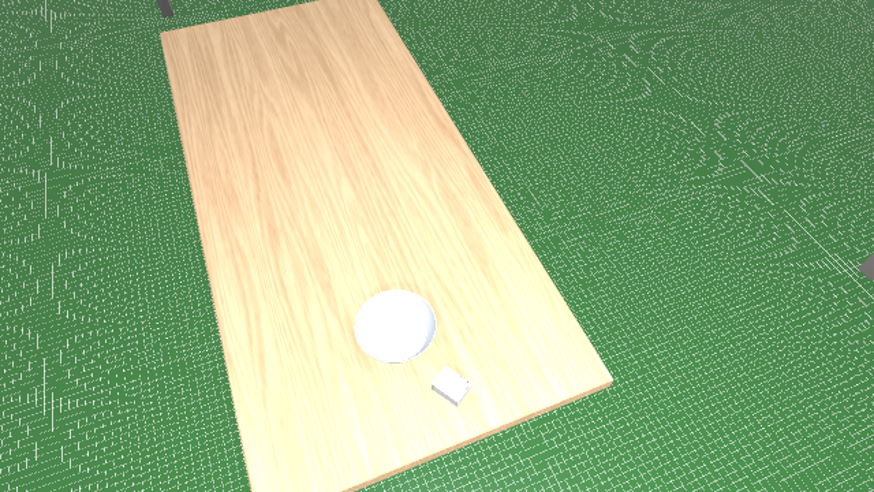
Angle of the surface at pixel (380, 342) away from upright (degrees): 90
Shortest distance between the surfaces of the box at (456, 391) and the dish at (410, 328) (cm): 4.0
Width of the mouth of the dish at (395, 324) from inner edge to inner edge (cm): 13.2
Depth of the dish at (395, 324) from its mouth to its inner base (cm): 2.8
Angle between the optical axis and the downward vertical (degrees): 37
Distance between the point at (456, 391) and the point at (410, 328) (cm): 14.0
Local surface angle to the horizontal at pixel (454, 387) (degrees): 1
